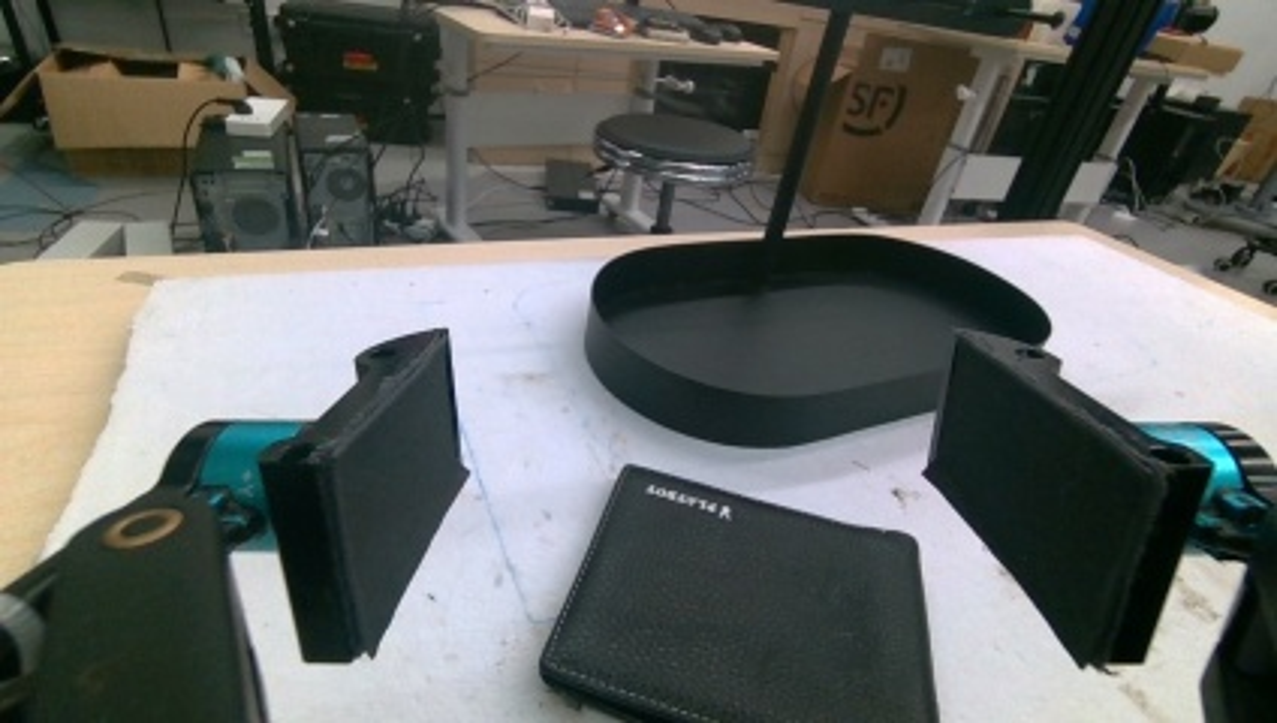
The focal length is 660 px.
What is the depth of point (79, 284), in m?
0.347
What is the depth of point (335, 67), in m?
2.349
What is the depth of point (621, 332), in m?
0.364
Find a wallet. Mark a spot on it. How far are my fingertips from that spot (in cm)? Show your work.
Where the fingertips would meet: at (694, 405), depth ≈ 11.4 cm
Wallet: at (745, 613), depth ≈ 20.6 cm
Forward = object depth − fingertip depth = 20.6 − 11.4 = 9.2 cm
Right of the fingertips ≈ 2.4 cm
Down from the fingertips ≈ 7.2 cm
Distance = √(forward² + right² + down²) = √(9.2² + 2.4² + 7.2²) = 11.9 cm
